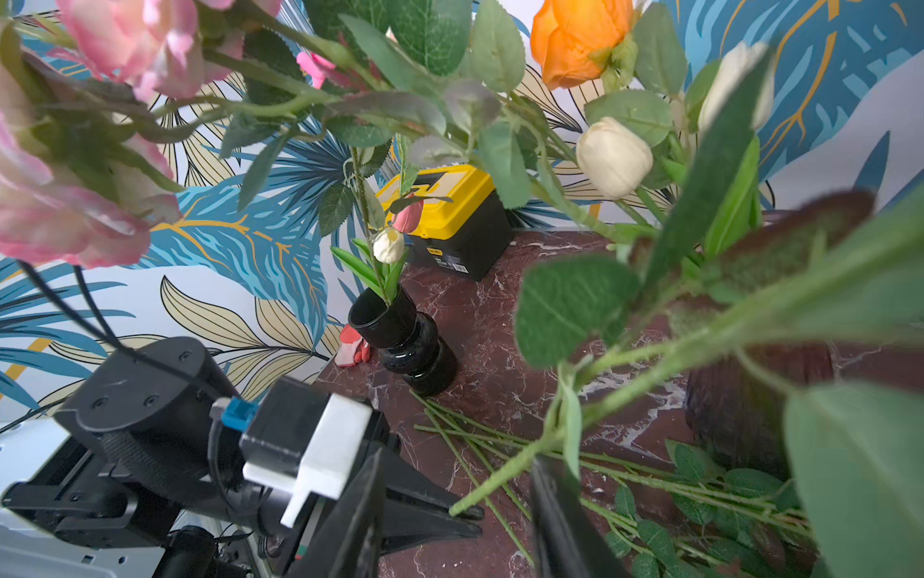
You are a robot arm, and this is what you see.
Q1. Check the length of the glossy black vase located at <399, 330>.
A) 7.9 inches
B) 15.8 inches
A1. A)

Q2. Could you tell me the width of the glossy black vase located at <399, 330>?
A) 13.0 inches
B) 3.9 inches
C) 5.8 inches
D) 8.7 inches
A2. B)

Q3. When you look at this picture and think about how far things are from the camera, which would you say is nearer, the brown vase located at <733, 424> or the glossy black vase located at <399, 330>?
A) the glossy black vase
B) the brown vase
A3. B)

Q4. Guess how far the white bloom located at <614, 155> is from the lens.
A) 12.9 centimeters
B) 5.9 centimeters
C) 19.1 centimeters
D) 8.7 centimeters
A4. C)

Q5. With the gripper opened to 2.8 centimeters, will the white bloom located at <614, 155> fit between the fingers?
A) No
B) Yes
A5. A)

